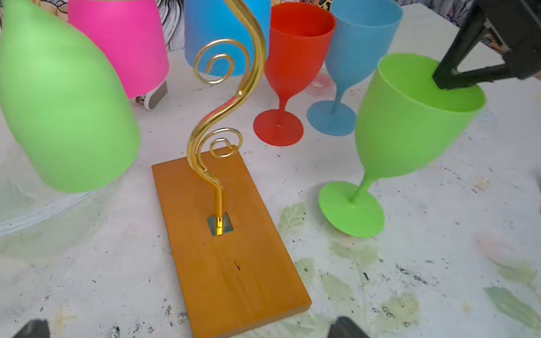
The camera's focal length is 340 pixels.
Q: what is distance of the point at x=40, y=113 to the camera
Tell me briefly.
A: Maybe 16.7 centimeters.
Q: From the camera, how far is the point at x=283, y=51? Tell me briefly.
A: 41.0 centimeters, roughly.
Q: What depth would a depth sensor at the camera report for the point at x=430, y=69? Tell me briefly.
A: About 35.6 centimeters from the camera.
